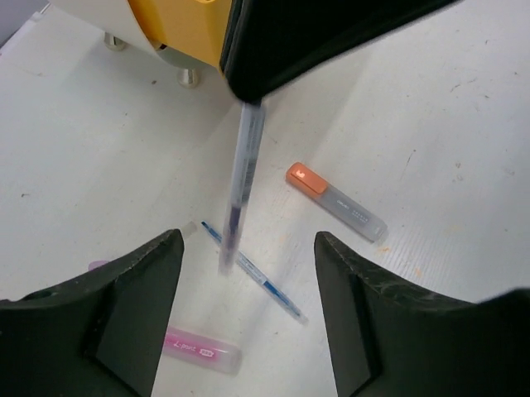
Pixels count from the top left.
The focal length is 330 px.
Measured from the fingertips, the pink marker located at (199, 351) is 200 mm away.
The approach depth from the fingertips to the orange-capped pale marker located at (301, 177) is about 157 mm.
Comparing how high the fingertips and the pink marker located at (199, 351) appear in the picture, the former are higher.
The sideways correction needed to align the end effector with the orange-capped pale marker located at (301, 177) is 49 mm to the right.
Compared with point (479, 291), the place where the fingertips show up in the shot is higher.
